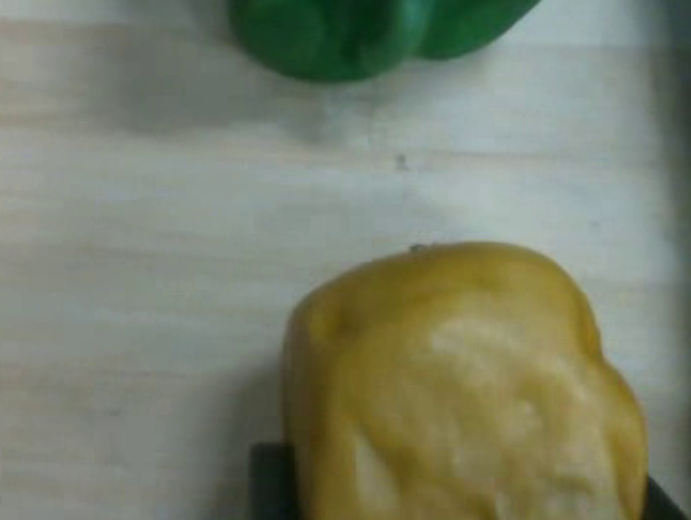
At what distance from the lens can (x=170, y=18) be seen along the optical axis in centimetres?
23.1

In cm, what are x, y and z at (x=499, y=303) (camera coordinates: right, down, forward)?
(2.0, 0.6, 15.8)

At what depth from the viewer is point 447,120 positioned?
22.8 centimetres

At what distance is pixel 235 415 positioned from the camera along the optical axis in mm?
212

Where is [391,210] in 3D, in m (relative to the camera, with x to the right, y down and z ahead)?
(0.009, -0.009, 0.223)

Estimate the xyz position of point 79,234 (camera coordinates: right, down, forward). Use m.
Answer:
(-0.051, -0.005, 0.219)

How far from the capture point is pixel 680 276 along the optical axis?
222 millimetres

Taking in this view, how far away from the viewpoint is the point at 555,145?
228 millimetres

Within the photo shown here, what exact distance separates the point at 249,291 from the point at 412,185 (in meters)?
0.037

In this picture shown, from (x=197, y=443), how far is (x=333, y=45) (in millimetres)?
78

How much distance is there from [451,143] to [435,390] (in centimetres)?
8.6

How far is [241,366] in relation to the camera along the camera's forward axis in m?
0.214

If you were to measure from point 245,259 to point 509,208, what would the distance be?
51 mm

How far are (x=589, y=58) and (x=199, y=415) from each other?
0.102 metres

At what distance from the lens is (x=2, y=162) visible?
222 mm

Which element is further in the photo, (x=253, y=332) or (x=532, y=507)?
(x=253, y=332)

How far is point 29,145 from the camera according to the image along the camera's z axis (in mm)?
223

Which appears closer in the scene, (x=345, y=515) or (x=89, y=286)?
(x=345, y=515)

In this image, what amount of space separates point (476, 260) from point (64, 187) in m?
0.093

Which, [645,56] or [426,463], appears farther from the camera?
[645,56]

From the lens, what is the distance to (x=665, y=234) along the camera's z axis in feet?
0.735
